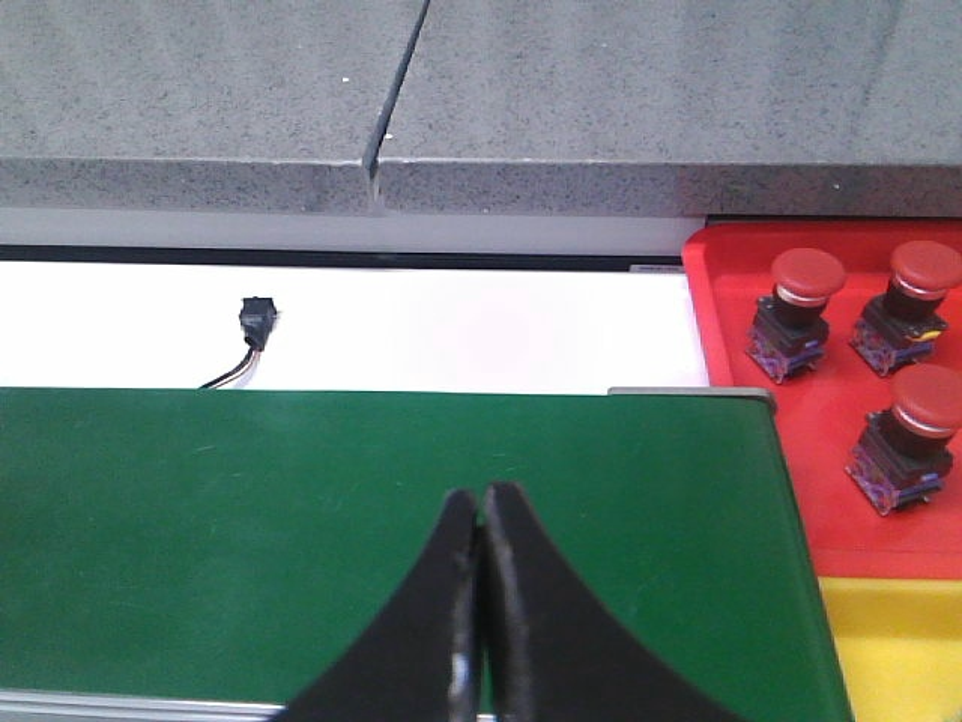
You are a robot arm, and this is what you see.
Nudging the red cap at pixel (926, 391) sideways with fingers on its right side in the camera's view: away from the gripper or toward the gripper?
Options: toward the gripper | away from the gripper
toward the gripper
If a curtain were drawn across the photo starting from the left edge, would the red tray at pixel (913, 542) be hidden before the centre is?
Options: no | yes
no
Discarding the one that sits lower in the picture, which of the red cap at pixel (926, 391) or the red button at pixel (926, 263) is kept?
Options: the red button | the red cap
the red button
